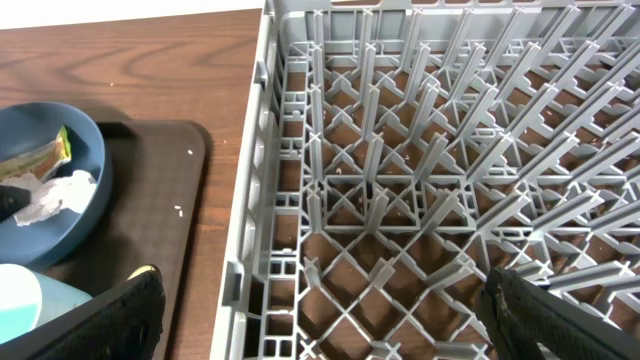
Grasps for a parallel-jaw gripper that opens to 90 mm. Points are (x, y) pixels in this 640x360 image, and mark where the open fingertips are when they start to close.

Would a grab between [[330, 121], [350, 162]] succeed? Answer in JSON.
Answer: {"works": false, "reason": "misses"}

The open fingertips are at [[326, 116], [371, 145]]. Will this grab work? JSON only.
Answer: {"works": false, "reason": "finger_hits_object"}

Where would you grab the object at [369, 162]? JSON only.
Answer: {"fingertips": [[356, 175], [388, 138]]}

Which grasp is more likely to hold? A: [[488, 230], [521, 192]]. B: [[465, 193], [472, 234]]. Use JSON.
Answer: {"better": "A", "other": "misses"}

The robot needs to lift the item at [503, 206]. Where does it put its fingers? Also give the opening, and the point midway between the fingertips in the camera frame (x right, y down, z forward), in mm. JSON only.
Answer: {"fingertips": [[489, 200], [514, 223]], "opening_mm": 25, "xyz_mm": [154, 28, 269]}

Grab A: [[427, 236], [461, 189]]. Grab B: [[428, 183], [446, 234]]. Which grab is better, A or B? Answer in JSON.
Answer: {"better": "A", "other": "blocked"}

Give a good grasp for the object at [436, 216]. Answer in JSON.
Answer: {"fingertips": [[426, 200], [453, 218]]}

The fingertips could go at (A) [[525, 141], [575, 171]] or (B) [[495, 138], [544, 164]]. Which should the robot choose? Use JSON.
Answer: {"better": "A", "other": "finger_hits_object"}

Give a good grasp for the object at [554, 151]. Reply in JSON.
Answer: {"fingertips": [[535, 153], [567, 158]]}

